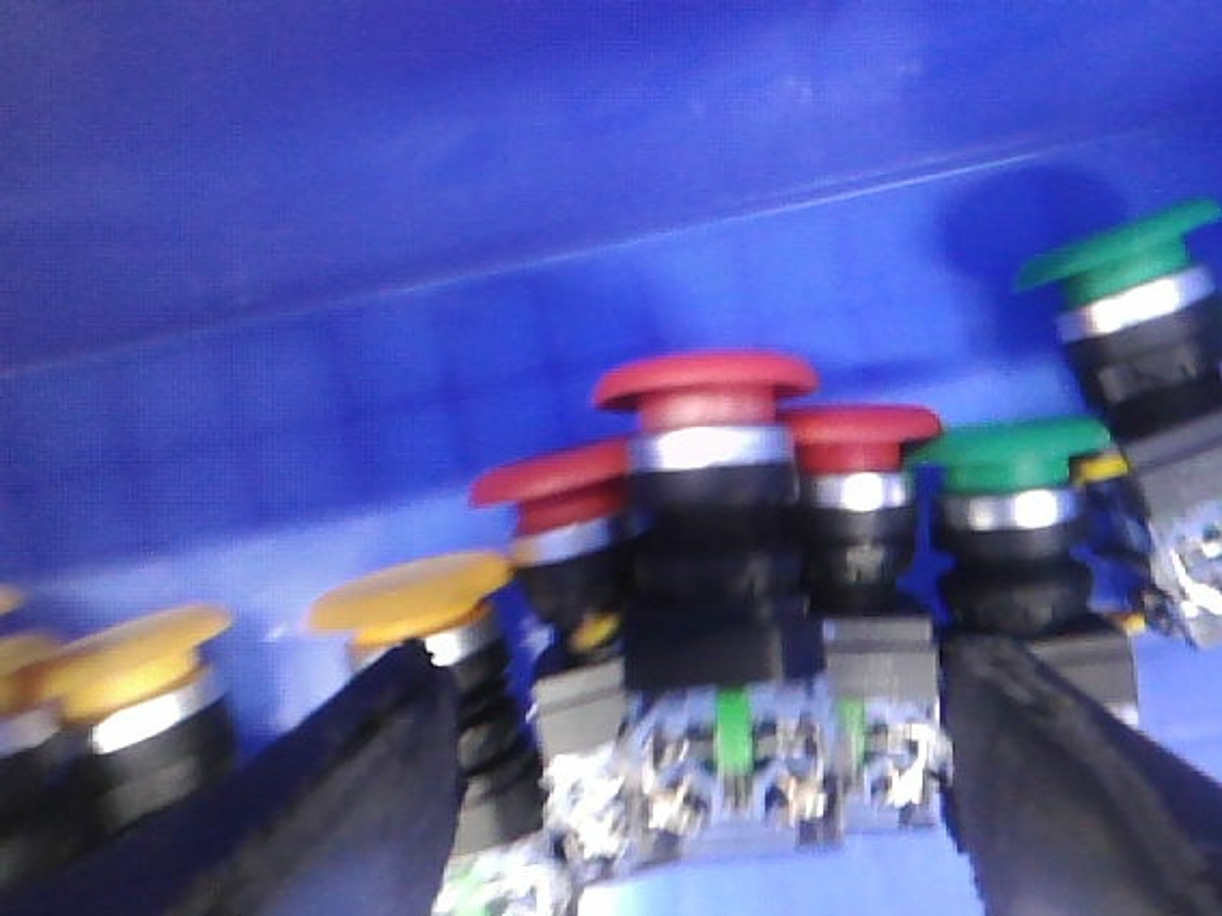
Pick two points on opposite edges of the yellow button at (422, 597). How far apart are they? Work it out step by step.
Real size ≈ 3.6 cm
Endpoints: (310, 628), (510, 574)
Apparent size = sqrt((510 - 310)^2 + (628 - 574)^2) = 207 px
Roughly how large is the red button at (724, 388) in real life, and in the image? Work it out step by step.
Real size ≈ 3.6 cm
Endpoints: (595, 398), (818, 381)
Apparent size = sqrt((818 - 595)^2 + (398 - 381)^2) = 224 px
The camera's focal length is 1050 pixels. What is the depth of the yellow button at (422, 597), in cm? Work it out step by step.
Depth = focal length * real size / apparent size = 1050 * 3.6 / 207 = 18.3 cm
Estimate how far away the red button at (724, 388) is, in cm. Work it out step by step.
Depth = focal length * real size / apparent size = 1050 * 3.6 / 224 = 16.9 cm
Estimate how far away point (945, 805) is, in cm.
19.6
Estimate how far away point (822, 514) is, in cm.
19.1
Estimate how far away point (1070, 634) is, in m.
0.193
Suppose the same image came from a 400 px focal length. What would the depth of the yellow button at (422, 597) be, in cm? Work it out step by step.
Depth = focal length * real size / apparent size = 400 * 3.6 / 207 = 7.0 cm
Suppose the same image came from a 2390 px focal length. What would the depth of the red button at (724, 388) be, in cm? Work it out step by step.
Depth = focal length * real size / apparent size = 2390 * 3.6 / 224 = 38.4 cm
